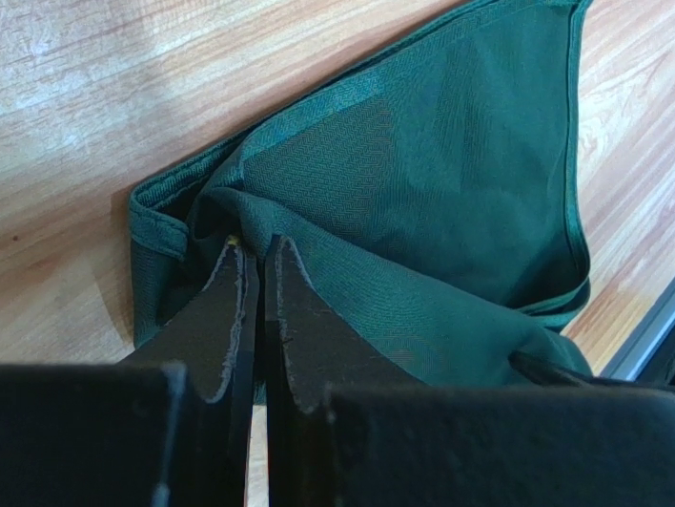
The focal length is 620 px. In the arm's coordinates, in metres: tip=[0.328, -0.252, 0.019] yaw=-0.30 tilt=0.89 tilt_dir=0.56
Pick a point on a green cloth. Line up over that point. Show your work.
Green cloth: at (406, 169)
Spot straight below the gripper: (231, 238)
Gap right in the picture ≈ 0.070 m
Gap up in the picture ≈ 0.008 m
Picture right, in the arm's axes = (cos(yaw), sin(yaw)) = (cos(-0.30), sin(-0.30)) = (0.955, -0.296)
Picture up, in the arm's axes = (-sin(yaw), cos(yaw)) = (0.296, 0.955)
Move = gap right * picture right + gap up * picture up = 0.070 * (0.955, -0.296) + 0.008 * (0.296, 0.955) = (0.069, -0.013) m
Target = tip + move = (0.328, -0.252) + (0.069, -0.013) = (0.397, -0.265) m
Length of the move = sqrt(0.069^2 + (-0.013)^2) = 0.070 m
Lined up already (within 0.02 m)? 0.070 >= 0.02, so no
